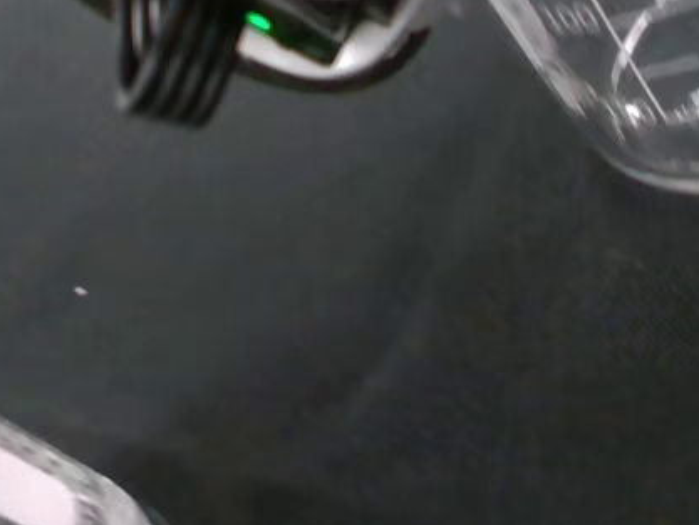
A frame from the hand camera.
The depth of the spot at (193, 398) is 19.4 centimeters.
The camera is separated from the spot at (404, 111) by 21.0 centimeters.
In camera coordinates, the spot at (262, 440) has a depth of 17.6 centimeters.
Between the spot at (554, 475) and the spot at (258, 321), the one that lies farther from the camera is the spot at (258, 321).
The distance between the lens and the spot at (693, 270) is 14.2 centimeters.
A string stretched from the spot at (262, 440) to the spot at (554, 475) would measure 5.8 centimeters.
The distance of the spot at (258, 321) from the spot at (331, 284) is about 1.7 centimeters.
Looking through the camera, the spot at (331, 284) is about 19.0 centimeters away.
